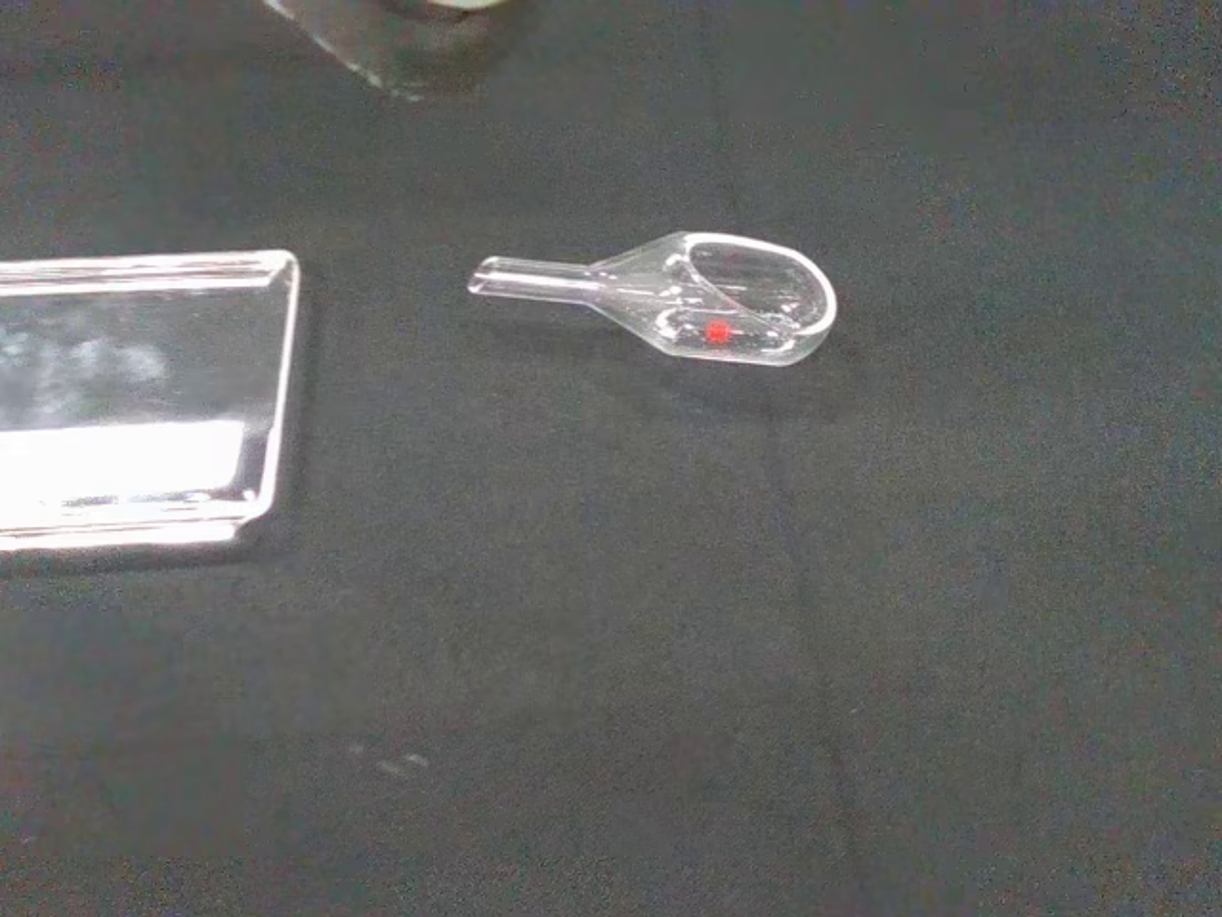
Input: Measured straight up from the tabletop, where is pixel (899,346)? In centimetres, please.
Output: 0.0
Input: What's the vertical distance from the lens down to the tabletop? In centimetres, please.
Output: 26.5
